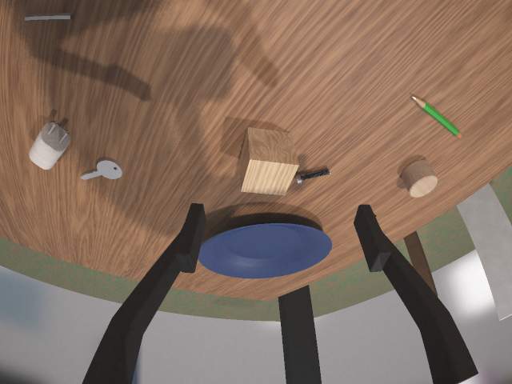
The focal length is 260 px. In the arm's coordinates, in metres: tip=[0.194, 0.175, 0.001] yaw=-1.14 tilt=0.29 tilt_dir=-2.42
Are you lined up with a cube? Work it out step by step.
Cube: pixel (267, 162)
Spot straight below the gripper: (266, 115)
Gap right in the image: about -0.003 m
Gap up in the image: about -0.013 m
Image right, in the arm's axes = (cos(yaw), sin(yaw)) = (cos(-1.14), sin(-1.14)) = (0.418, -0.909)
Image up, in the arm's axes = (-sin(yaw), cos(yaw)) = (0.909, 0.418)
Move = gap right * image right + gap up * image up = -0.003 * (0.418, -0.909) + (-0.013) * (0.909, 0.418) = (-0.013, -0.003) m
Target = tip + move = (0.194, 0.175) + (-0.013, -0.003) = (0.181, 0.172) m
Distance to move = sqrt((-0.013)^2 + (-0.003)^2) = 0.013 m
Lined up (within 0.02 m)? 0.013 < 0.02, so yes
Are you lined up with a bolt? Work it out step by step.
Bolt: pixel (311, 174)
Spot straight below the gripper: (266, 115)
Gap right in the image: about 0.042 m
Gap up in the image: about -0.066 m
Image right, in the arm's axes = (cos(yaw), sin(yaw)) = (cos(-1.14), sin(-1.14)) = (0.418, -0.909)
Image up, in the arm's axes = (-sin(yaw), cos(yaw)) = (0.909, 0.418)
Move = gap right * image right + gap up * image up = 0.042 * (0.418, -0.909) + (-0.066) * (0.909, 0.418) = (-0.042, -0.066) m
Target = tip + move = (0.194, 0.175) + (-0.042, -0.066) = (0.152, 0.109) m
Distance to move = sqrt((-0.042)^2 + (-0.066)^2) = 0.078 m
Lined up (within 0.02 m)? 0.078 >= 0.02, so no
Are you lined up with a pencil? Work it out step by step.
Pencil: pixel (438, 117)
Spot straight below the gripper: (266, 115)
Gap right in the image: about 0.154 m
Gap up in the image: about 0.007 m
Image right, in the arm's axes = (cos(yaw), sin(yaw)) = (cos(-1.14), sin(-1.14)) = (0.418, -0.909)
Image up, in the arm's axes = (-sin(yaw), cos(yaw)) = (0.909, 0.418)
Move = gap right * image right + gap up * image up = 0.154 * (0.418, -0.909) + 0.007 * (0.909, 0.418) = (0.071, -0.137) m
Target = tip + move = (0.194, 0.175) + (0.071, -0.137) = (0.265, 0.038) m
Distance to move = sqrt(0.071^2 + (-0.137)^2) = 0.154 m
Lined up (within 0.02 m)? 0.154 >= 0.02, so no
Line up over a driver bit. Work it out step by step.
Driver bit: pixel (49, 17)
Spot straight below the gripper: (266, 115)
Gap right in the image: about -0.138 m
Gap up in the image: about 0.107 m
Image right, in the arm's axes = (cos(yaw), sin(yaw)) = (cos(-1.14), sin(-1.14)) = (0.418, -0.909)
Image up, in the arm's axes = (-sin(yaw), cos(yaw)) = (0.909, 0.418)
Move = gap right * image right + gap up * image up = -0.138 * (0.418, -0.909) + 0.107 * (0.909, 0.418) = (0.040, 0.170) m
Target = tip + move = (0.194, 0.175) + (0.040, 0.170) = (0.234, 0.345) m
Distance to move = sqrt(0.040^2 + 0.170^2) = 0.175 m
Already lined up (within 0.02 m)? 0.175 >= 0.02, so no
